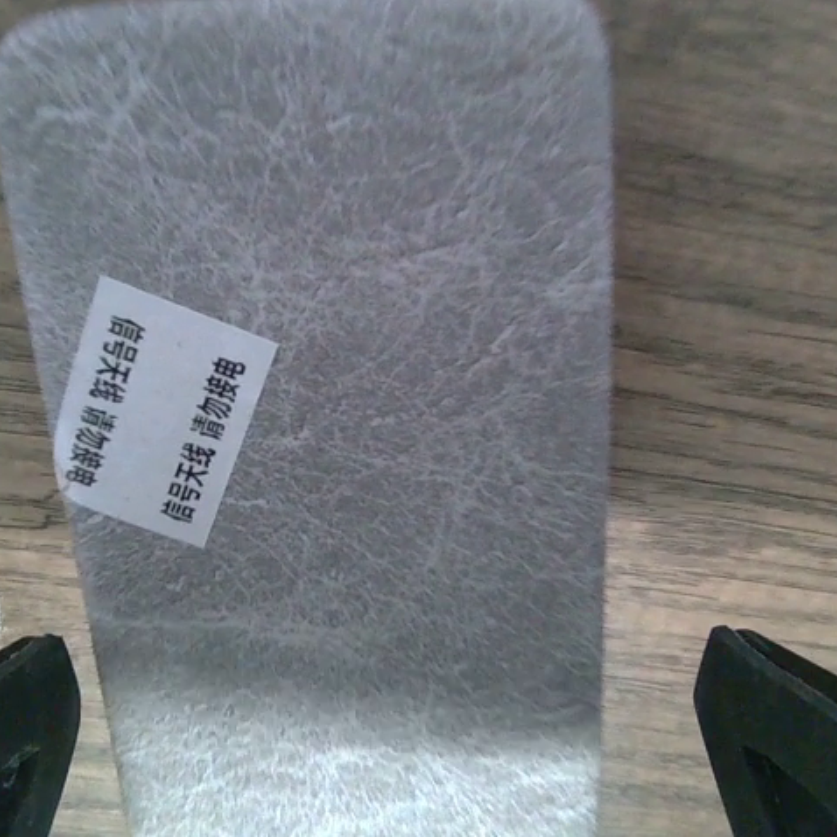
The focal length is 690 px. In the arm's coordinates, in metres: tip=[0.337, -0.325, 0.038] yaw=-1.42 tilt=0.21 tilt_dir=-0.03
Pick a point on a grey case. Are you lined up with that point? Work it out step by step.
Grey case: pixel (363, 181)
Where the gripper would land: (387, 672)
Offset right in the image ≈ -0.003 m
Offset up in the image ≈ 0.063 m
Image right, in the arm's axes = (cos(yaw), sin(yaw)) = (cos(-1.42), sin(-1.42)) = (0.150, -0.989)
Image up, in the arm's axes = (-sin(yaw), cos(yaw)) = (0.989, 0.150)
Move = offset right · image right + offset up · image up = -0.003 · (0.150, -0.989) + 0.063 · (0.989, 0.150) = (0.062, 0.012) m
Goal = tip + move = (0.337, -0.325) + (0.062, 0.012) = (0.399, -0.313) m
Distance to move = √(0.062² + 0.012²) = 0.063 m
Lined up (within 0.02 m)? 0.063 ≥ 0.02, so no
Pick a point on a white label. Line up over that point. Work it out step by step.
White label: pixel (163, 389)
Where the gripper would land: (387, 672)
Offset right in the image ≈ -0.025 m
Offset up in the image ≈ 0.042 m
Image right, in the arm's axes = (cos(yaw), sin(yaw)) = (cos(-1.42), sin(-1.42)) = (0.150, -0.989)
Image up, in the arm's axes = (-sin(yaw), cos(yaw)) = (0.989, 0.150)
Move = offset right · image right + offset up · image up = -0.025 · (0.150, -0.989) + 0.042 · (0.989, 0.150) = (0.038, 0.031) m
Goal = tip + move = (0.337, -0.325) + (0.038, 0.031) = (0.375, -0.294) m
Distance to move = √(0.038² + 0.031²) = 0.049 m
Lined up before moving (within 0.02 m)? 0.049 ≥ 0.02, so no
